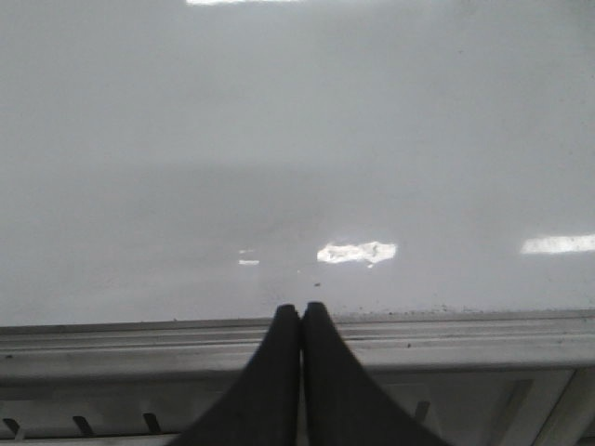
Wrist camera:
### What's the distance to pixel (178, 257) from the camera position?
17.0 cm

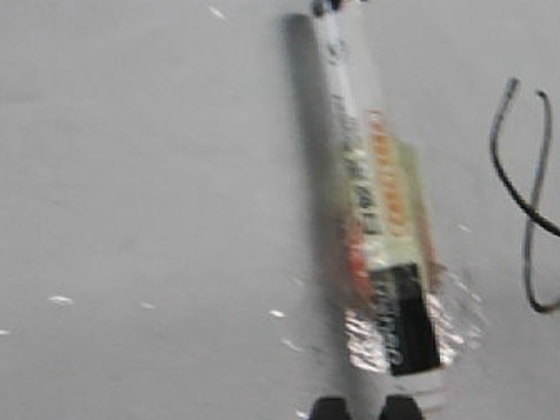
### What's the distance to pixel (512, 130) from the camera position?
27.7 cm

